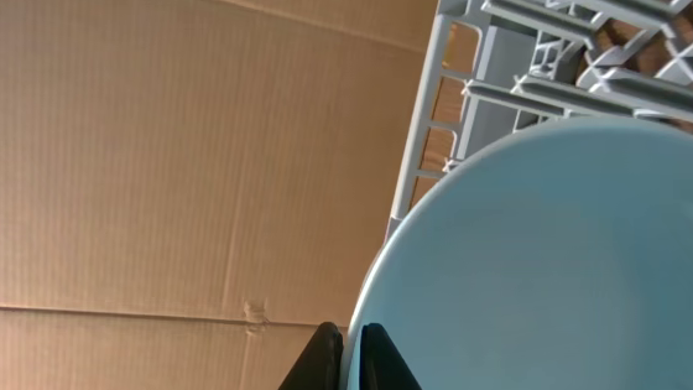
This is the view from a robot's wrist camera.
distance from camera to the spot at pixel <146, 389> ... 52.3 centimeters
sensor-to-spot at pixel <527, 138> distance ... 9.8 centimeters
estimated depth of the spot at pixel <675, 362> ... 11.8 centimeters
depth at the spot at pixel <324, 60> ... 47.0 centimeters
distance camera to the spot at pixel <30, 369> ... 47.9 centimeters
